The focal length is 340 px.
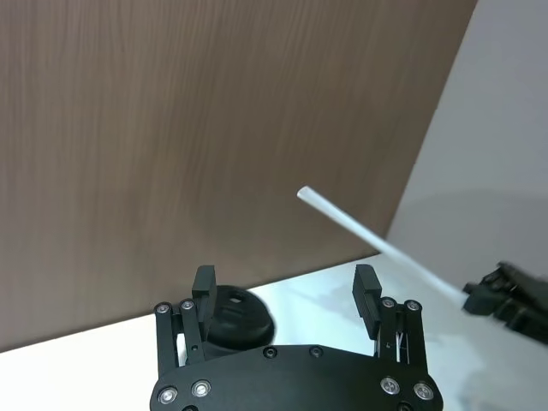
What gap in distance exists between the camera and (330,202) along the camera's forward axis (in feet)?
2.016

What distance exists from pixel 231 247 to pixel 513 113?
57.2 centimetres

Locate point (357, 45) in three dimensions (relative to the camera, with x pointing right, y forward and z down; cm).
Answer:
(12.3, 49.0, -23.6)

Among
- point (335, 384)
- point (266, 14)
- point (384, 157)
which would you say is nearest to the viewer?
point (335, 384)

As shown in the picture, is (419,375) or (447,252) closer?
(419,375)

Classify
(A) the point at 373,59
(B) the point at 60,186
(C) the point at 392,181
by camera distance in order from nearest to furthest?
(B) the point at 60,186 < (A) the point at 373,59 < (C) the point at 392,181

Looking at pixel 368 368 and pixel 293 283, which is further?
pixel 293 283

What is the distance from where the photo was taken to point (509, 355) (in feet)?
1.920

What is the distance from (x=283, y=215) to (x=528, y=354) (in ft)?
1.689

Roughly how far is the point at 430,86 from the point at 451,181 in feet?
0.668

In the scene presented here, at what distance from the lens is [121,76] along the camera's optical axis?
305 mm

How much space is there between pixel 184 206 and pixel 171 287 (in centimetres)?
11.8

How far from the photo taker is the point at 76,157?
0.307m

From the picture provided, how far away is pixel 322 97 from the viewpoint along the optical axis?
0.487 m

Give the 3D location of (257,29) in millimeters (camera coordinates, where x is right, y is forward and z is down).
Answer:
(-18, 376, -200)

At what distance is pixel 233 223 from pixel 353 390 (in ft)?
1.206

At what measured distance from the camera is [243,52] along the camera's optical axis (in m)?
0.378

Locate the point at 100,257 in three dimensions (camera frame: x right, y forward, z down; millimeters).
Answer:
(-187, 363, 54)

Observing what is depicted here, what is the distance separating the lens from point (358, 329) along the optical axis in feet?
1.748

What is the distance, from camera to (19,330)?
1.103 feet

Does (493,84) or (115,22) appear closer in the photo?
(115,22)

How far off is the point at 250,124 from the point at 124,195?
17.3 centimetres

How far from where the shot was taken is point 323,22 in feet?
1.421
